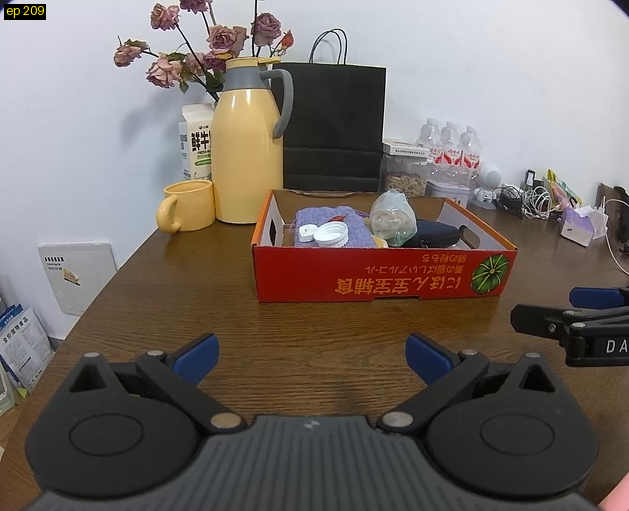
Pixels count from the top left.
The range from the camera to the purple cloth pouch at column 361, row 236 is 34.7cm.
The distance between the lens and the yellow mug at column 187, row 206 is 47.9cm.
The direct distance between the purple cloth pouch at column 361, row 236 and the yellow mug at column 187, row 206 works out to 31.6cm.
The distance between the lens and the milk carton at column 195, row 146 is 53.0cm.
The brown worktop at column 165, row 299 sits 32.2cm from the camera.
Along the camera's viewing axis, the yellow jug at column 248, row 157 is 47.7cm out.
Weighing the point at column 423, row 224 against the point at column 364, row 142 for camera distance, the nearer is the point at column 423, row 224.
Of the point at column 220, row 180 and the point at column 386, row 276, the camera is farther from the point at column 220, row 180.
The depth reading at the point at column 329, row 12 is 53.9cm.
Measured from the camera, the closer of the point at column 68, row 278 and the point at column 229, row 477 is the point at column 229, row 477.
